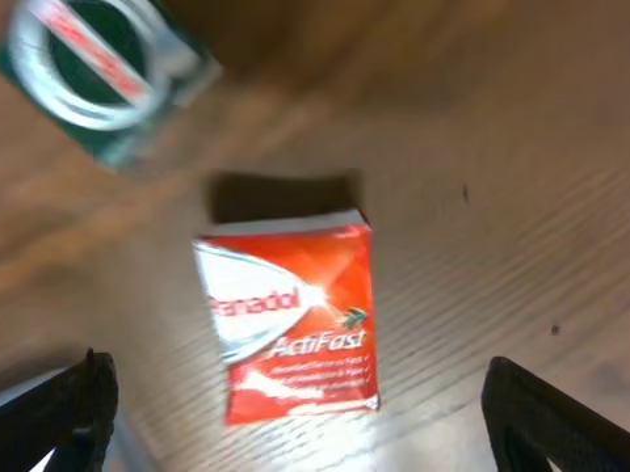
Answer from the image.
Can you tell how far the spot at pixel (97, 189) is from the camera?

19.0 cm.

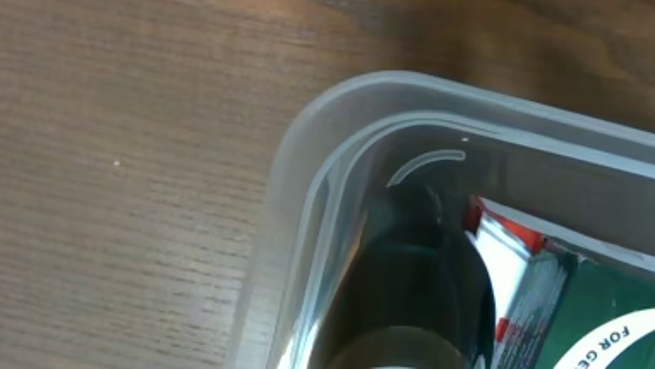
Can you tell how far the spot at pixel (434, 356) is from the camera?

8.4 cm.

